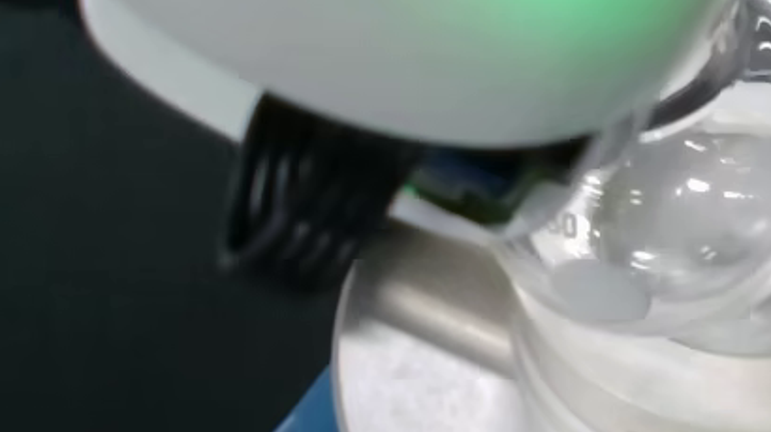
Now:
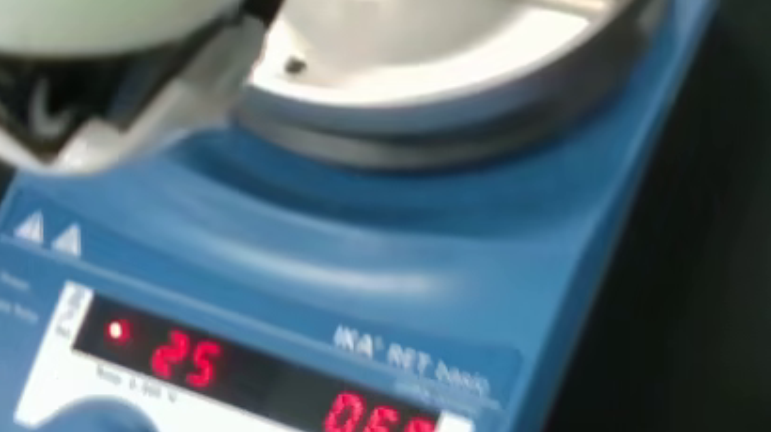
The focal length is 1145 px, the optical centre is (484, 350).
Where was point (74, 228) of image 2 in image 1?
out of view
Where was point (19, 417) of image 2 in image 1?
out of view
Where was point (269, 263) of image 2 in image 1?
out of view
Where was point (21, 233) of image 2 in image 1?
out of view
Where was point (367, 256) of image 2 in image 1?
out of view
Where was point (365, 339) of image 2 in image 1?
out of view
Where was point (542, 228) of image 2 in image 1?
out of view
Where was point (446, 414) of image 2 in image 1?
out of view
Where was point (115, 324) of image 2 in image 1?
out of view
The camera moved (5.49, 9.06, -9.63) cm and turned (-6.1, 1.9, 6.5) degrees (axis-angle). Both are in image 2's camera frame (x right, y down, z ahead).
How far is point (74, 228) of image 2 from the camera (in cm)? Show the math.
In image 1: out of view, so can't triangulate
Depth ≈ 30.9 cm
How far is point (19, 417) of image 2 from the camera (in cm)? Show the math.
In image 1: out of view, so can't triangulate
Depth ≈ 30.3 cm
